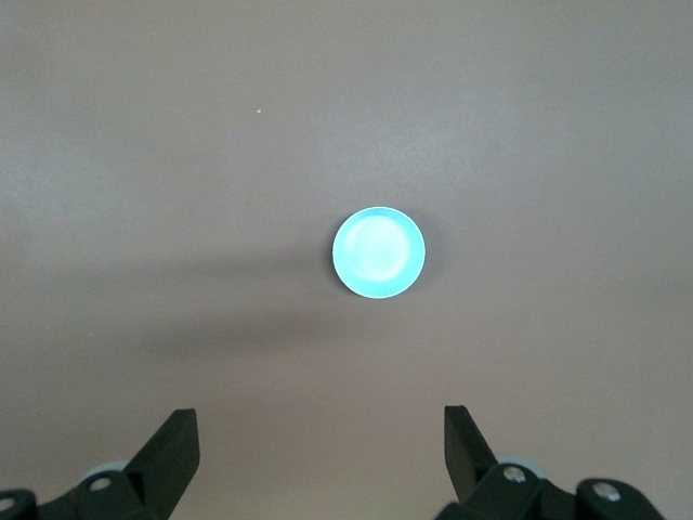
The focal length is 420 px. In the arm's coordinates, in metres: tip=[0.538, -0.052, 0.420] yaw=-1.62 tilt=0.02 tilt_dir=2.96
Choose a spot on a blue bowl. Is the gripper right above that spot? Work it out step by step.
Blue bowl: pixel (379, 249)
Spot straight below the gripper: (339, 264)
Error right in the picture ~ 0.056 m
Error up in the picture ~ 0.018 m
Picture right, in the arm's axes = (cos(yaw), sin(yaw)) = (cos(-1.62), sin(-1.62)) = (-0.049, -0.999)
Picture up, in the arm's axes = (-sin(yaw), cos(yaw)) = (0.999, -0.049)
Move = error right * picture right + error up * picture up = 0.056 * (-0.049, -0.999) + 0.018 * (0.999, -0.049) = (0.015, -0.057) m
New position = tip + move = (0.538, -0.052) + (0.015, -0.057) = (0.553, -0.109) m
Distance to move = sqrt(0.015**2 + (-0.057)**2) = 0.059 m
Lined up (within 0.02 m)? 0.059 >= 0.02, so no
